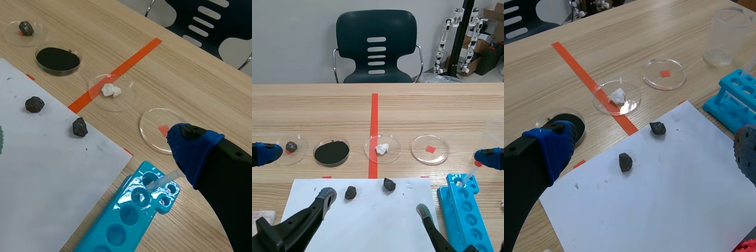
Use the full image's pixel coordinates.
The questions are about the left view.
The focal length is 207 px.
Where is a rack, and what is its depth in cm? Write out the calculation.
Pixel: (136, 210)
Edges: (107, 204), (144, 232)
Span in pixels = √((144 − 107)² + (232 − 204)²) = 46 px
Real span ≈ 4.3 cm
Distance from the camera = focal length × real span / span in pixels = 207 × 4.3 / 46 = 19.3 cm
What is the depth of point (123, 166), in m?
0.304
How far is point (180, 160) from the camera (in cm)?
10.4
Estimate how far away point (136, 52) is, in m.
0.463
